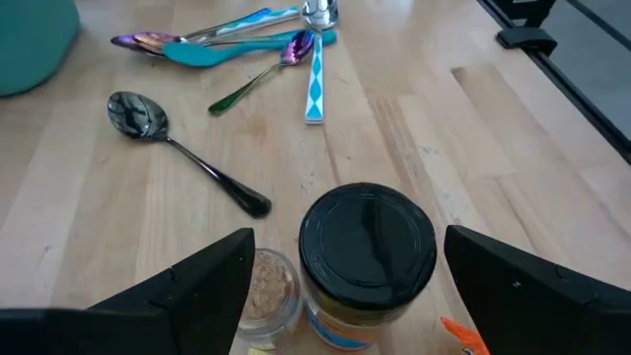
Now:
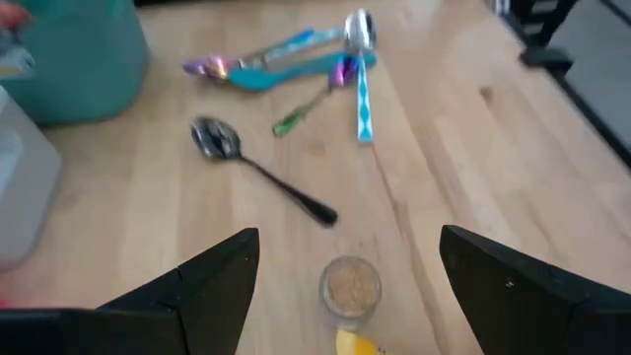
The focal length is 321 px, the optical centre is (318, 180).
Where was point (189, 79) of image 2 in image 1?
[124, 55]
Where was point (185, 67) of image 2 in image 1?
[115, 40]
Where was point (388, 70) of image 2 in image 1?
[349, 47]
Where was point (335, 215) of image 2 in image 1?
[269, 204]
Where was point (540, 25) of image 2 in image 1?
[523, 18]
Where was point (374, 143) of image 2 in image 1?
[324, 124]
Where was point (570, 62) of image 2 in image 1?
[552, 42]
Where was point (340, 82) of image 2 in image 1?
[291, 59]
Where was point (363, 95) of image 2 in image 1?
[316, 72]
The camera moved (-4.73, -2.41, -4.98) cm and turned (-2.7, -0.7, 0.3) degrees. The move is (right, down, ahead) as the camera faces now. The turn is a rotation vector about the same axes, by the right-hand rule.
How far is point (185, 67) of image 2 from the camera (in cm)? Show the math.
In image 1: (115, 40)
Lens distortion: small
With the camera's turn undone = (115, 40) rotated by (2.7, 0.7, -0.3) degrees = (115, 24)
Parallax in x = 115 - 185 = -70 px
Pixels from centre = 115 - 318 = -203 px
Depth = (focal length · move right - pixels from centre · move ahead) / parallax = (321 · (-4.73) - (-203) · (-4.98)) / (-70) = (-1518.33 - 1010.94) / (-70) = -2529.27 / (-70) = 36.1 cm
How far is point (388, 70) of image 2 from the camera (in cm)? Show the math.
In image 1: (349, 47)
Lens distortion: small
With the camera's turn undone = (349, 47) rotated by (2.7, 0.7, -0.3) degrees = (353, 29)
Parallax in y = 29 - 70 = -41 px
Pixels from centre = 29 - 180 = -151 px
Depth = (focal length · move down - pixels from centre · move ahead) / parallax = (321 · (-2.41) - (-151) · (-4.98)) / (-41) = (-773.61 - 751.98) / (-41) = -1525.59 / (-41) = 37.2 cm
